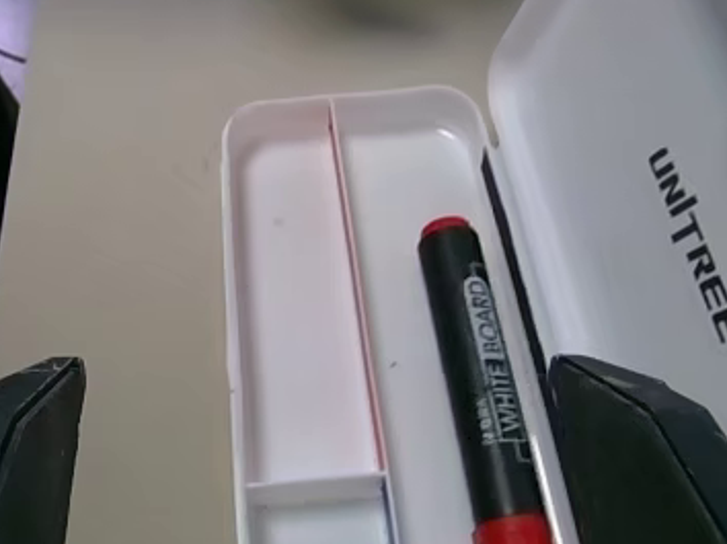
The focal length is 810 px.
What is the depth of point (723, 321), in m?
0.17
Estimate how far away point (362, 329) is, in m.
0.24
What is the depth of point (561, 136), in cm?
24.0
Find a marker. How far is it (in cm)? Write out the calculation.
Position in the image: (510, 530)
Endpoints: (460, 447), (526, 432)
Apparent size = √((526 - 460)² + (447 - 432)²) = 68 px
Real size ≈ 1.7 cm
Distance = focal length · real size / apparent size = 810 · 1.7 / 68 = 20.2 cm
